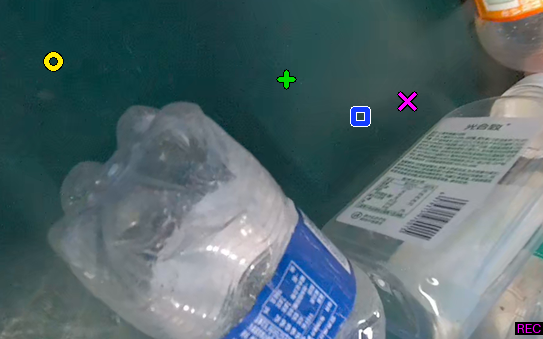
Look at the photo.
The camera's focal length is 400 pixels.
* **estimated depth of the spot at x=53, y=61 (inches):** 4.8
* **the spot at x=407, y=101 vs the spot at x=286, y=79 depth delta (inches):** 1.9
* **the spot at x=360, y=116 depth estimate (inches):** 8.0
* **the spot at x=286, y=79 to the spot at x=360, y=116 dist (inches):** 2.0
